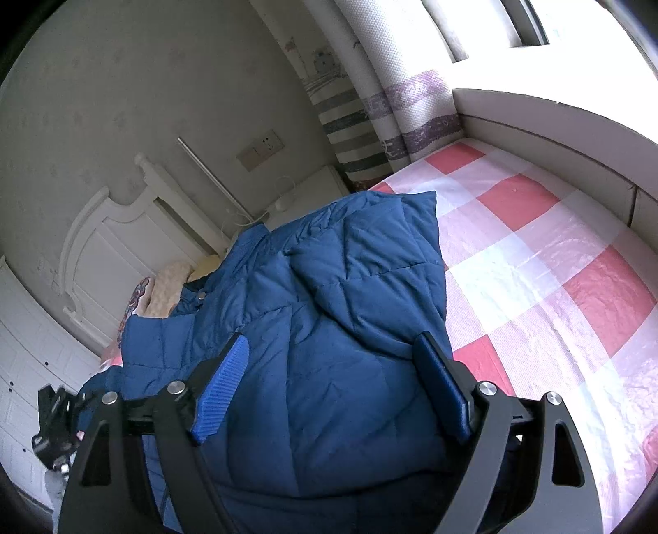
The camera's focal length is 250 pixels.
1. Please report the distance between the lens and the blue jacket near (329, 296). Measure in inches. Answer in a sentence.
The blue jacket near (329, 296) sits about 6.1 in away.
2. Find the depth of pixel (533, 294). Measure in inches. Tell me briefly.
Approximately 4.3 in.
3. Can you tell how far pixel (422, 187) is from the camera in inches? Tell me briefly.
9.1 in or so.
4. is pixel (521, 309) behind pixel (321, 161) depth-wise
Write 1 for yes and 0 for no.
0
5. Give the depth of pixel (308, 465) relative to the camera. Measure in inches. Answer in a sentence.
It's about 3.7 in away.
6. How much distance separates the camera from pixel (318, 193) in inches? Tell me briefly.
Looks like 29.8 in.
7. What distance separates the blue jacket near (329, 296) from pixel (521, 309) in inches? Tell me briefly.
Somewhere around 4.5 in.
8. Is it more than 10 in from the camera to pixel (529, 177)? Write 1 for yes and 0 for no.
0
